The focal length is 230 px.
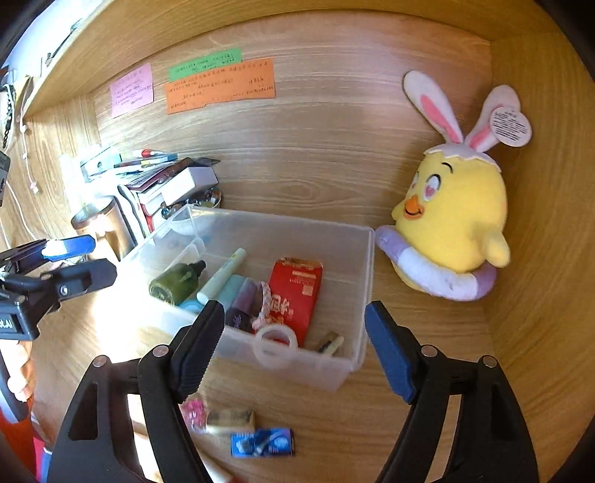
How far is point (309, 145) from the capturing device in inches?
12.48

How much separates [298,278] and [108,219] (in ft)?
0.955

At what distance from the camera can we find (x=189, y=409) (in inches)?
6.18

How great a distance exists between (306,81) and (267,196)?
7.88 inches

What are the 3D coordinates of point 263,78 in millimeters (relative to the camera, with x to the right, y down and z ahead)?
(-43, -243, 266)

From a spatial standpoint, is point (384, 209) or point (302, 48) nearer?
point (302, 48)

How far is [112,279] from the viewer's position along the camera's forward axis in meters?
0.108

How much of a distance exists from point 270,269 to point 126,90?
18.59 inches

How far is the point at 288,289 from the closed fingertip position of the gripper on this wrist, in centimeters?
12.0

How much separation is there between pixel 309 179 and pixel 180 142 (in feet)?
0.821

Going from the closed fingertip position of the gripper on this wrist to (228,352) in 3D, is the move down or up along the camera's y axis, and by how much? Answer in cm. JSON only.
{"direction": "down", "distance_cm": 5.8}

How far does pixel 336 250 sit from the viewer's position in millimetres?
270

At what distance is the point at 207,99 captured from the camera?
0.299 meters

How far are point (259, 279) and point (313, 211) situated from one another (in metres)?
0.155

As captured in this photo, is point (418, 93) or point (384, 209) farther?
point (384, 209)

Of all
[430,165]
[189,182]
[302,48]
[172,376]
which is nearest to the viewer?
[172,376]

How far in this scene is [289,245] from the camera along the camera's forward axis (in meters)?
0.288

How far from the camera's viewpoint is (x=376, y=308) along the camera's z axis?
9.8 centimetres

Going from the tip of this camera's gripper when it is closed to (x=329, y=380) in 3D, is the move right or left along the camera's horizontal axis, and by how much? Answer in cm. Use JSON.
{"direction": "right", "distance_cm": 2.8}

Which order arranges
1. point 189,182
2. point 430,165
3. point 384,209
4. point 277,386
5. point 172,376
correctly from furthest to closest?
point 384,209 → point 189,182 → point 430,165 → point 277,386 → point 172,376

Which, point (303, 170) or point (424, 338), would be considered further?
point (303, 170)

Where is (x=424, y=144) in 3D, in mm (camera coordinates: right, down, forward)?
(187, -145, 265)

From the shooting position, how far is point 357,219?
1.205 ft

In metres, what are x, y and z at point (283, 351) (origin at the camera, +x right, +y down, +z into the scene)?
(-0.006, 0.068, 0.139)

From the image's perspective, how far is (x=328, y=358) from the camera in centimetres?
13.3

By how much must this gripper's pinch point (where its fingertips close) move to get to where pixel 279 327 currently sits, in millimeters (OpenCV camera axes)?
(-13, 36, 69)

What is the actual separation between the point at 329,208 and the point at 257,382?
0.913 feet
